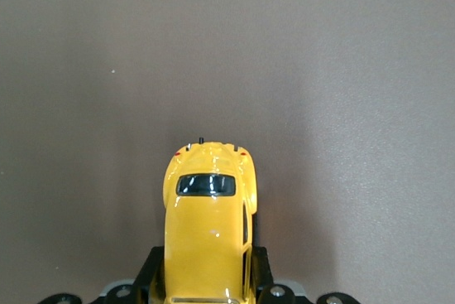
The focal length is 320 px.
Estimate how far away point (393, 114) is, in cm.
15.7
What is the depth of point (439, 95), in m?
0.154
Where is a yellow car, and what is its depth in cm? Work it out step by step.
Position in the image: (210, 186)
Opposite edges: (164, 237), (251, 239)
Span in the image = √((251 − 164)² + (239 − 237)²) = 87 px
Actual span ≈ 3.7 cm
Distance from the camera = focal length × actual span ÷ span in the image = 320 × 3.7 ÷ 87 = 13.6 cm
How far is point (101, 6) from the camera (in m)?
0.187
